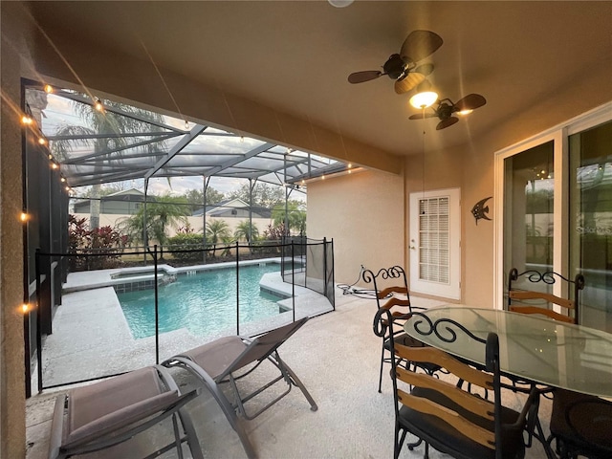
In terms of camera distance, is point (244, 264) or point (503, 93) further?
point (244, 264)

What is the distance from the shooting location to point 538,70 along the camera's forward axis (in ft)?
7.25

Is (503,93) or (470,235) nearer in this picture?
(503,93)

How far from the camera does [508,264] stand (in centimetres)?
344

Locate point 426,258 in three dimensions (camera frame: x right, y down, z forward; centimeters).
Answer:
(236, 57, 480)

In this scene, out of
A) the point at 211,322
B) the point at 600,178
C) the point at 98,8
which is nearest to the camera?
the point at 98,8

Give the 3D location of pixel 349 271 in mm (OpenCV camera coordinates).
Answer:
(1075, 1027, 6078)

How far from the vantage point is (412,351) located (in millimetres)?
1175

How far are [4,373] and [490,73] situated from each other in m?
3.94

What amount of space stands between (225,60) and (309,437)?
9.54 feet

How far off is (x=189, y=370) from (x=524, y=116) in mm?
4366

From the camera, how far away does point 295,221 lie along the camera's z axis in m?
12.2

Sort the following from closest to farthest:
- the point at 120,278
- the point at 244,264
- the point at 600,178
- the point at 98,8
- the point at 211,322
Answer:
the point at 98,8 → the point at 600,178 → the point at 211,322 → the point at 120,278 → the point at 244,264

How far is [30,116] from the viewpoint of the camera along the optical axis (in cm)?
259

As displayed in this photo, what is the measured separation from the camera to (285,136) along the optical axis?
3.11 m

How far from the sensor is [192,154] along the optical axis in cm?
589

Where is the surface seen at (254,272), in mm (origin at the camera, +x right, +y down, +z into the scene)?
(-1858, 1545, 8938)

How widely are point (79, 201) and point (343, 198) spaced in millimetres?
8273

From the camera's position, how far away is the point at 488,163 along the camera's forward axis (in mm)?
3695

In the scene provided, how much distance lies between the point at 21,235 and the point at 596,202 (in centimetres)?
444

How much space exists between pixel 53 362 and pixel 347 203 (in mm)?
5471

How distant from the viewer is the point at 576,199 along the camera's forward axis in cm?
243
